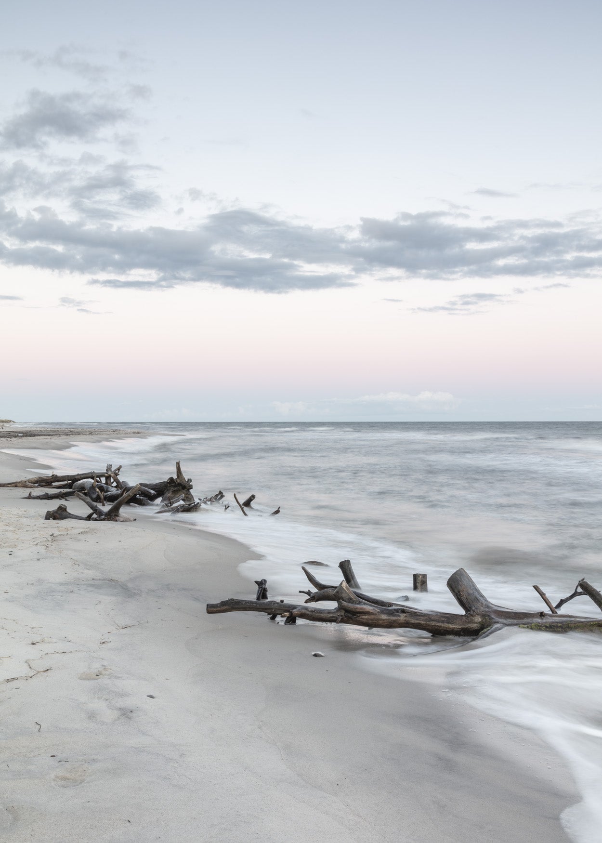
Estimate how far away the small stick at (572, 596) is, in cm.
538.7
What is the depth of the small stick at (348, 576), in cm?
592.2
